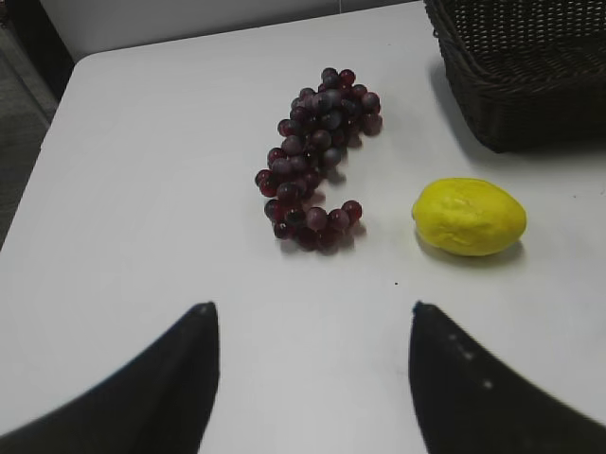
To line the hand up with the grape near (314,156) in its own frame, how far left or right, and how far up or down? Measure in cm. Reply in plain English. In the gripper's frame, pointing the fingers straight at the grape near (314,156) calls for a shift of 0.5 centimetres to the right and 4.5 centimetres down.
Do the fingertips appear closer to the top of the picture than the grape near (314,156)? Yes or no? No.
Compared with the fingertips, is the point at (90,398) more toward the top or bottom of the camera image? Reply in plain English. The point at (90,398) is nearer the bottom of the camera image than the fingertips.
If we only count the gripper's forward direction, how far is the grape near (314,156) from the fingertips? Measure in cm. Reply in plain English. To be level with the grape near (314,156), the gripper must still advance 38.9 centimetres.
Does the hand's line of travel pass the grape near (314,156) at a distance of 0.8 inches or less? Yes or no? No
